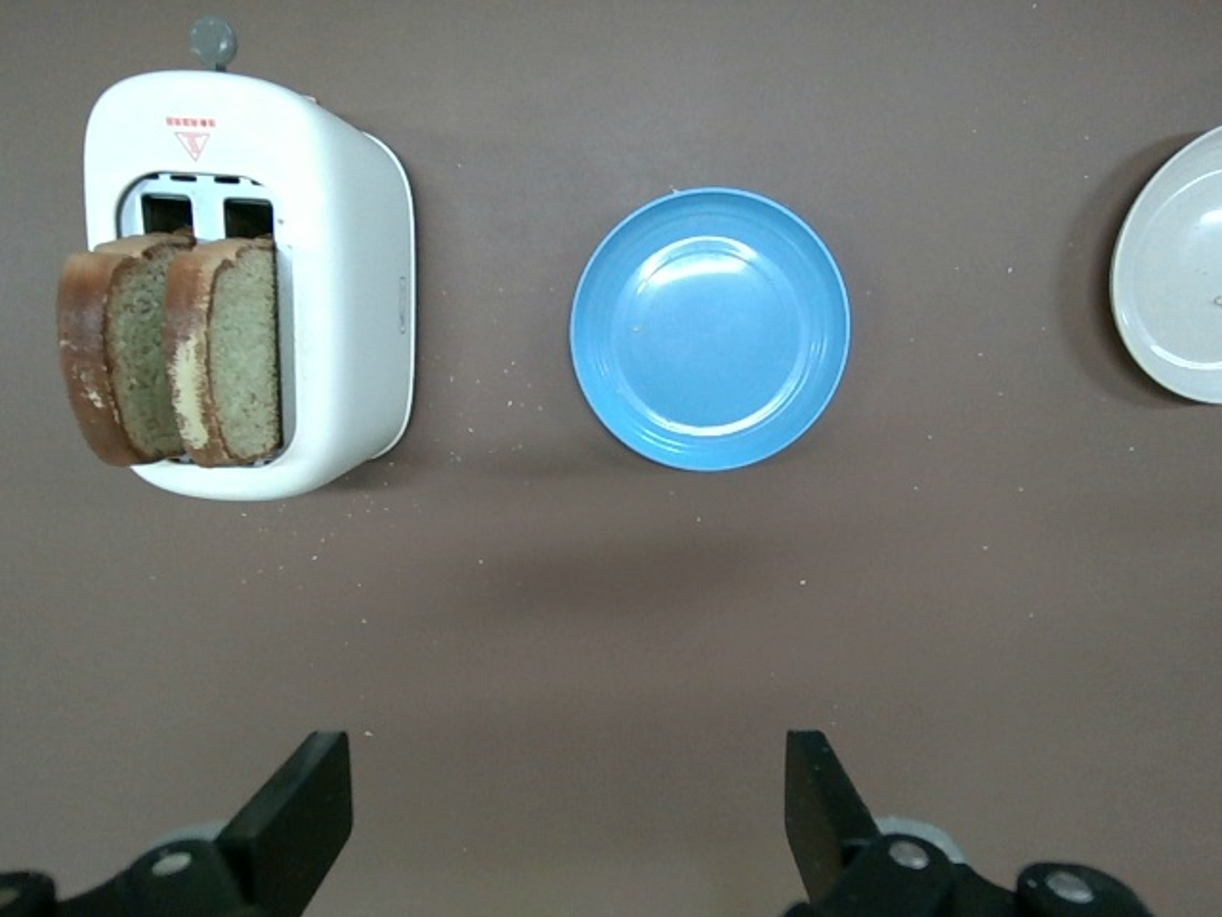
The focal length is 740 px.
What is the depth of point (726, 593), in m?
0.59
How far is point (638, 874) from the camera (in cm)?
64.6
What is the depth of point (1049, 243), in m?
0.53
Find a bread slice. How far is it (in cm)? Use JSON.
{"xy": [222, 348], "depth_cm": 33.1}
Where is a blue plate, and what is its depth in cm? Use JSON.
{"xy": [711, 306], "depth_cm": 53.6}
